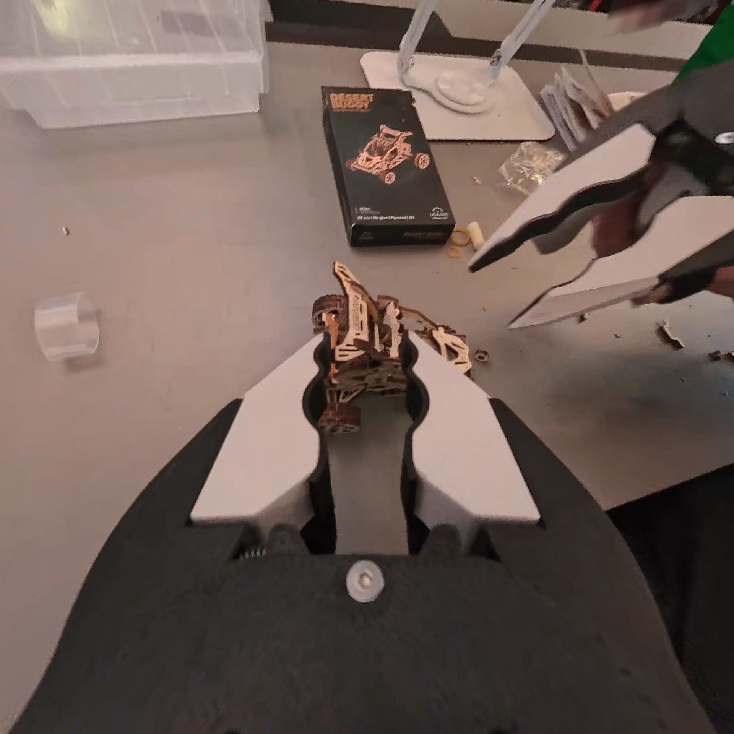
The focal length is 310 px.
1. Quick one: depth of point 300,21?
It's about 40.2 cm away.
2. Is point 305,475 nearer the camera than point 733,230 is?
Yes
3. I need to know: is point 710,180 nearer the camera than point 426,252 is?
Yes
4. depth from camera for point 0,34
Maybe 27.0 cm.
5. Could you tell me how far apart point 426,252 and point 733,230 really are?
Around 18.7 cm, point to point.
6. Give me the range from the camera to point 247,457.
Roughly 7.4 cm from the viewpoint.
